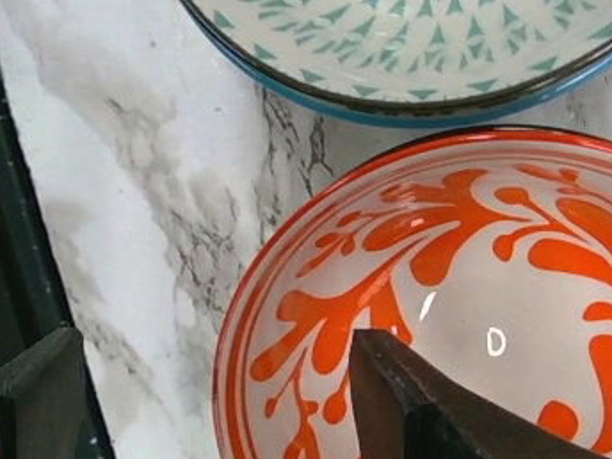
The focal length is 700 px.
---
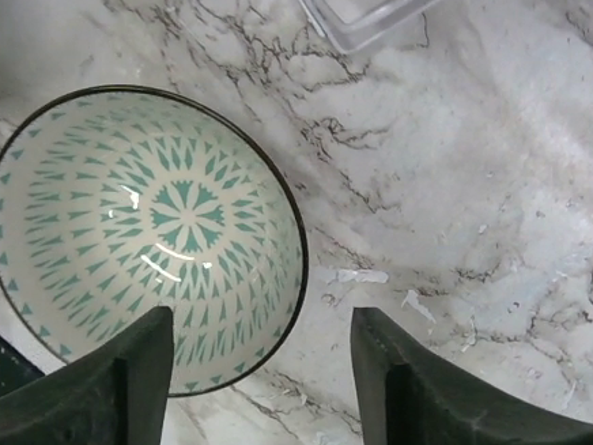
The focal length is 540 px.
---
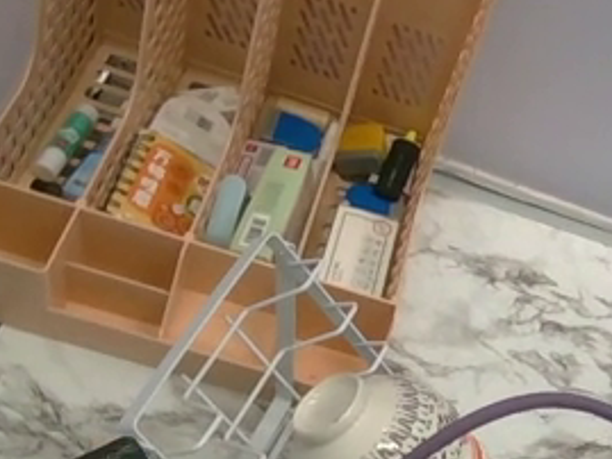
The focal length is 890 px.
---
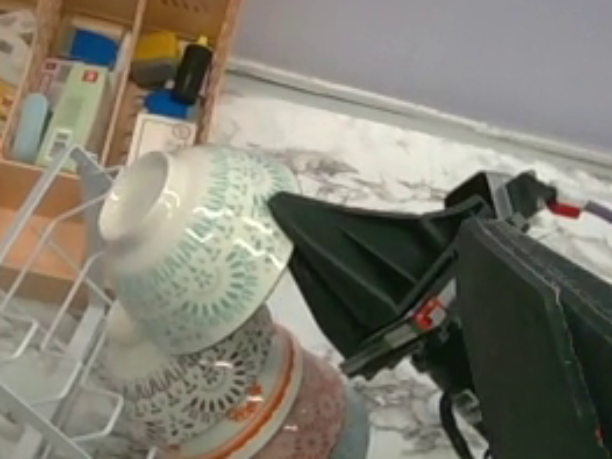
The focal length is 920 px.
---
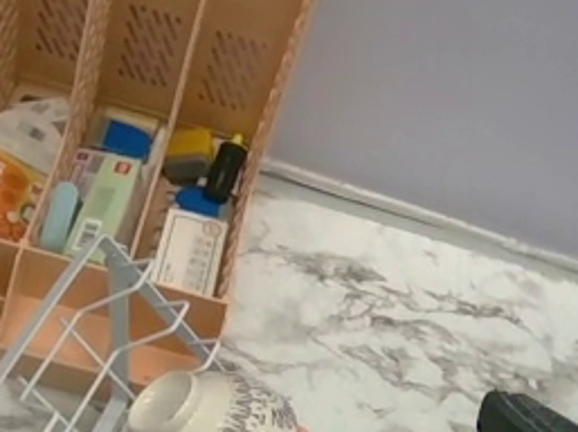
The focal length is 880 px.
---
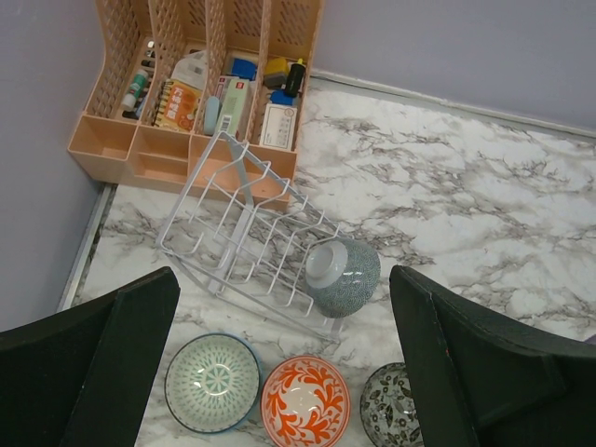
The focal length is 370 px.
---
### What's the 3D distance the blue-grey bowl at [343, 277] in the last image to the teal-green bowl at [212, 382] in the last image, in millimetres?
231 mm

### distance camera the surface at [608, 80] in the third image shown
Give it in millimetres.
784 mm

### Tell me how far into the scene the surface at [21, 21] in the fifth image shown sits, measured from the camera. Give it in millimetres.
820 mm

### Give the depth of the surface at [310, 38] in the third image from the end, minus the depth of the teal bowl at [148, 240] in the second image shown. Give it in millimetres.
667 mm

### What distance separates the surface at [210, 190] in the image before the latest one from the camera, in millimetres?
827 mm

